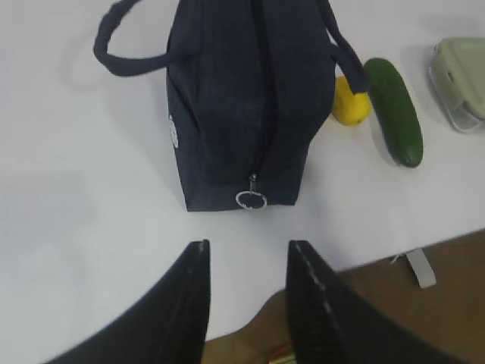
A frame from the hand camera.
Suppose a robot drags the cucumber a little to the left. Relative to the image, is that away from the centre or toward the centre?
toward the centre
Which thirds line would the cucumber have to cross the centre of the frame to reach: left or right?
left
